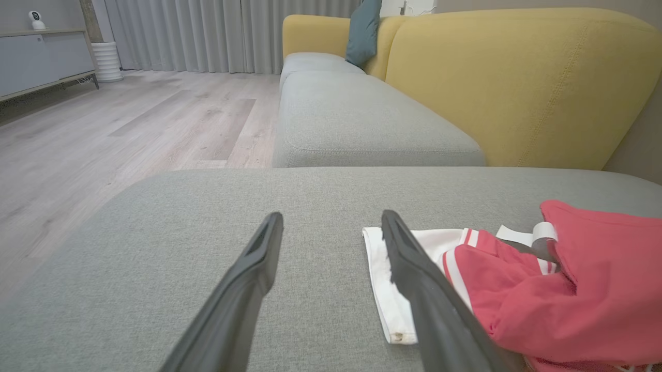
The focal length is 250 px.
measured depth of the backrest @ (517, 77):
61.5 centimetres.
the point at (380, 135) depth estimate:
63.9 centimetres.
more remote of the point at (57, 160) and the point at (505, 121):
The point at (57, 160).
